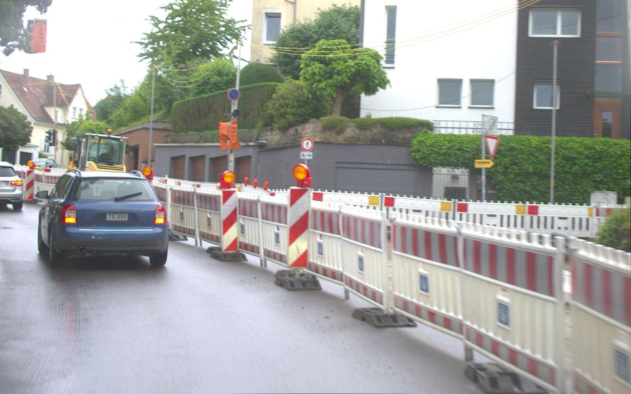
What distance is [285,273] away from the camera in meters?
15.3

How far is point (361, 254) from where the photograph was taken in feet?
40.8

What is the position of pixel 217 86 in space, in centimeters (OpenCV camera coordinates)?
(-446, -492, 5216)

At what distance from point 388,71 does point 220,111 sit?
12.0m

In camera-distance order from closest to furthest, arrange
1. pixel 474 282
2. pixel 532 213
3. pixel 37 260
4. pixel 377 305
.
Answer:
pixel 474 282
pixel 377 305
pixel 37 260
pixel 532 213

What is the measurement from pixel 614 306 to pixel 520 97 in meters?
33.0

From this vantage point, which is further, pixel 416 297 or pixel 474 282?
pixel 416 297

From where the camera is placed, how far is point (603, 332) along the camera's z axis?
6.28 metres

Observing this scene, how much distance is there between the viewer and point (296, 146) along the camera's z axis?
3871 cm

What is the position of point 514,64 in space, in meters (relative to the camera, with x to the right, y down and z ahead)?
(6.85, -4.37, 38.42)

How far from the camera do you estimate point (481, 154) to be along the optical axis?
116ft

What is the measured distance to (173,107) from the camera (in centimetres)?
5964

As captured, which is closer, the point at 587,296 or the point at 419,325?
the point at 587,296

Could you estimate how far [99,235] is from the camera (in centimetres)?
1559

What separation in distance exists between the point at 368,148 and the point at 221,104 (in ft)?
40.7

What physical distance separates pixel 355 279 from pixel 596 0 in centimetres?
2750

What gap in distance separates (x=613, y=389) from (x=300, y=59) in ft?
153

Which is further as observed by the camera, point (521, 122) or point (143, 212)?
point (521, 122)

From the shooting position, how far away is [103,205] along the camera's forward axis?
15.6 metres

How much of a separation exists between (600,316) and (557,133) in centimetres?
3226

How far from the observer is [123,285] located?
14266 millimetres

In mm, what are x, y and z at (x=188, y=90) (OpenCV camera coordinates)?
(-6382, -5192, 57572)

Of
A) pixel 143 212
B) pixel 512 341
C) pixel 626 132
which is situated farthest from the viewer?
pixel 626 132
